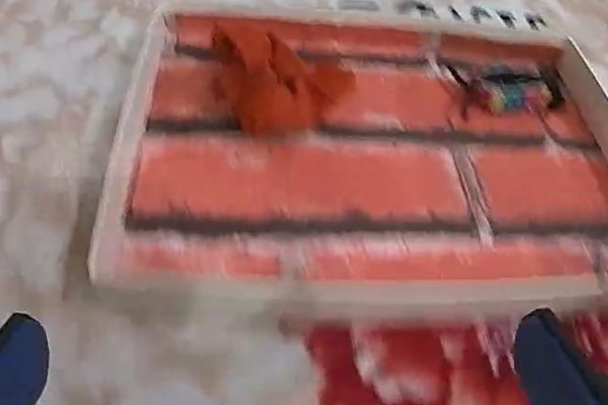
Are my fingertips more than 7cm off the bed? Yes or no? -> yes
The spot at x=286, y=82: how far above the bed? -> 2.9cm
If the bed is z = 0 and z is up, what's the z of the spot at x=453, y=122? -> 0.0cm
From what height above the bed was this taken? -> 25.1cm
